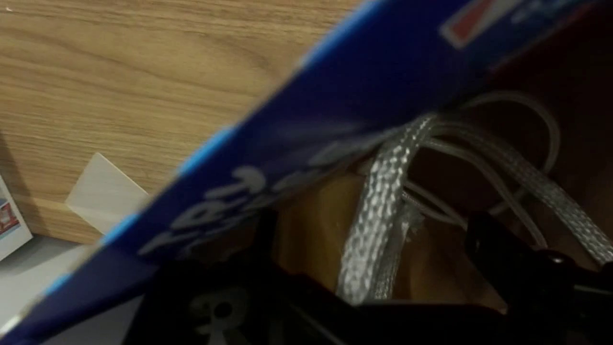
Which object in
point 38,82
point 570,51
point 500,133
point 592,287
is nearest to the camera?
point 592,287

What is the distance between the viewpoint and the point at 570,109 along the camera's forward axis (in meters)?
0.226

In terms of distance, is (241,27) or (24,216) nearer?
(241,27)

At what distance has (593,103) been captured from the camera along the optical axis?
0.725ft

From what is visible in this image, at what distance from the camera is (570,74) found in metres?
0.217

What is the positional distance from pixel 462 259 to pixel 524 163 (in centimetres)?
9.1

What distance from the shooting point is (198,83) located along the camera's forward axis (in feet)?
0.898

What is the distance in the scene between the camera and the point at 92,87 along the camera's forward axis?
0.971 feet

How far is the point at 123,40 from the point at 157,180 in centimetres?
12.4

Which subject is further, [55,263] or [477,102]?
[55,263]

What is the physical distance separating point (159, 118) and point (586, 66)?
1.004 feet

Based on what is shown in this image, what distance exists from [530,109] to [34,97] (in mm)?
401

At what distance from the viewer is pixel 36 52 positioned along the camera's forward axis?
0.956 feet

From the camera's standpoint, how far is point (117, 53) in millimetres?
275

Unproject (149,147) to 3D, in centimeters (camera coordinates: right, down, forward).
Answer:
(-14.1, -2.4, 31.4)

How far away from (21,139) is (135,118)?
139 mm

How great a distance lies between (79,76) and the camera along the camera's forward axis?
29.3cm

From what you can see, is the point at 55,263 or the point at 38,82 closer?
the point at 38,82

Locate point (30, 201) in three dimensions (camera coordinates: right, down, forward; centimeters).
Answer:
(-30.5, 3.0, 38.8)

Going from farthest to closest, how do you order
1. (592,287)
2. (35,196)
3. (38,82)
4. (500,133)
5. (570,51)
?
(35,196) > (38,82) > (500,133) > (570,51) > (592,287)

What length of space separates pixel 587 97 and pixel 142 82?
1.037ft

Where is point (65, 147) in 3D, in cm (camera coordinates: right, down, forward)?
(-23.1, -2.6, 33.6)

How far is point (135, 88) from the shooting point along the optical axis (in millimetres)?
287
